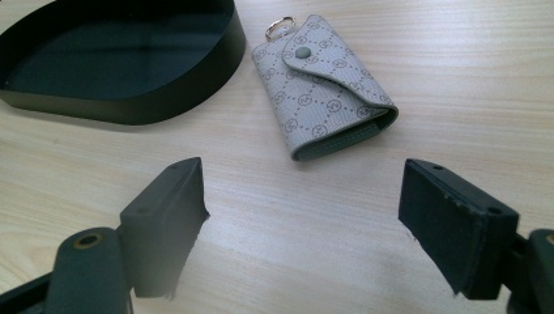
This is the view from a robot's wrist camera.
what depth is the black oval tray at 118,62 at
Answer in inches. Roughly 11.1 in.
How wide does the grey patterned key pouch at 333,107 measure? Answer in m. 0.061 m wide.
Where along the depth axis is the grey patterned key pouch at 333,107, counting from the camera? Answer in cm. It's roughly 16.4 cm from the lens.
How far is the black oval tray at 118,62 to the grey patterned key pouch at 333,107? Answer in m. Approximately 0.235 m.
